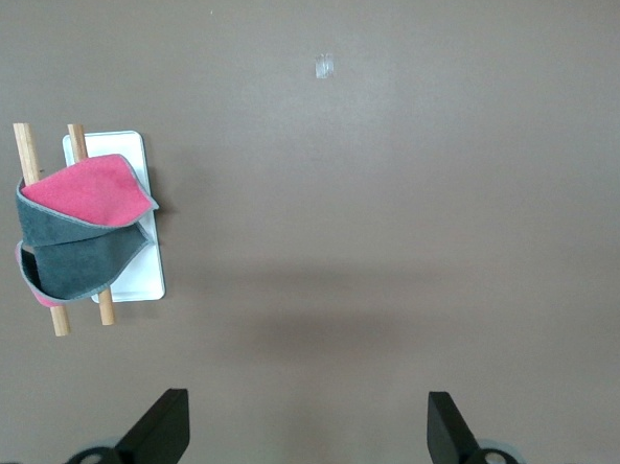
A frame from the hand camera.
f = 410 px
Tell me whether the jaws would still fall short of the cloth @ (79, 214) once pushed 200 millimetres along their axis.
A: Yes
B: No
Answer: A
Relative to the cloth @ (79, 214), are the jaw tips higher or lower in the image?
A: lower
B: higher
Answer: A
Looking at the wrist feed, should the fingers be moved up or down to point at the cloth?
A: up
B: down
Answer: A
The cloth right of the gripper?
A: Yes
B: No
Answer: B
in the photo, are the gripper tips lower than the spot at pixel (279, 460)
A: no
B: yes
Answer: A
